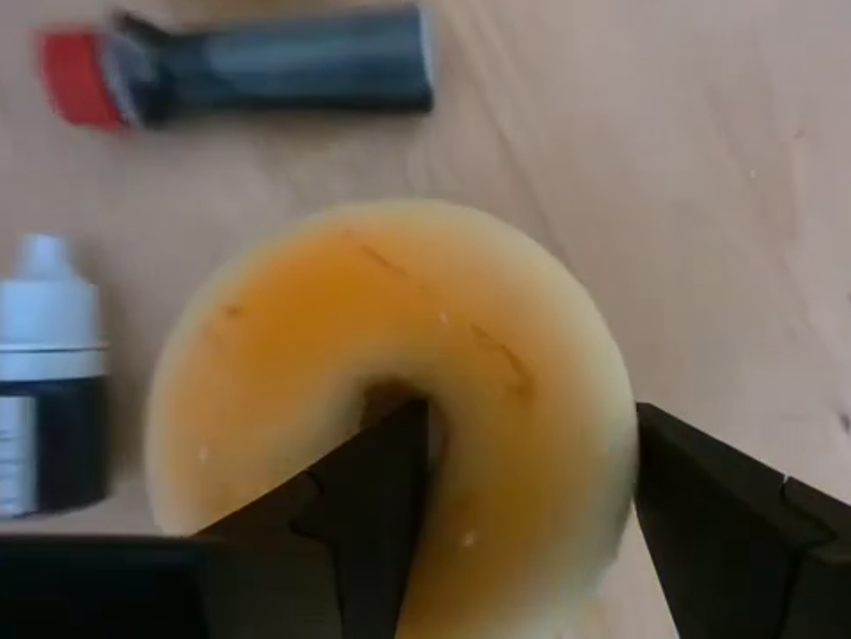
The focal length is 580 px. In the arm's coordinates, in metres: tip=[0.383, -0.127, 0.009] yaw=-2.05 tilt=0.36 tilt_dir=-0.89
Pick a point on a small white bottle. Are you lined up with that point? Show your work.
Small white bottle: pixel (36, 400)
Where the gripper would land: (524, 426)
Error right in the image ≈ -0.085 m
Error up in the image ≈ 0.007 m
Image right, in the arm's axes = (cos(yaw), sin(yaw)) = (cos(-2.05), sin(-2.05)) = (-0.461, -0.887)
Image up, in the arm's axes = (-sin(yaw), cos(yaw)) = (0.887, -0.461)
Move = error right × image right + error up × image up = -0.085 × (-0.461, -0.887) + 0.007 × (0.887, -0.461) = (0.045, 0.072) m
Goal = tip + move = (0.383, -0.127) + (0.045, 0.072) = (0.428, -0.055) m
Length of the move = √(0.045² + 0.072²) = 0.085 m
Lined up (within 0.02 m)? 0.085 ≥ 0.02, so no
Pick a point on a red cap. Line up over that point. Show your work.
Red cap: pixel (78, 78)
Where the gripper would land: (524, 426)
Error right in the image ≈ -0.077 m
Error up in the image ≈ 0.061 m
Image right, in the arm's axes = (cos(yaw), sin(yaw)) = (cos(-2.05), sin(-2.05)) = (-0.461, -0.887)
Image up, in the arm's axes = (-sin(yaw), cos(yaw)) = (0.887, -0.461)
Move = error right × image right + error up × image up = -0.077 × (-0.461, -0.887) + 0.061 × (0.887, -0.461) = (0.090, 0.040) m
Goal = tip + move = (0.383, -0.127) + (0.090, 0.040) = (0.473, -0.087) m
Length of the move = √(0.090² + 0.040²) = 0.098 m
Lined up to begin with (within 0.02 m)? 0.098 ≥ 0.02, so no
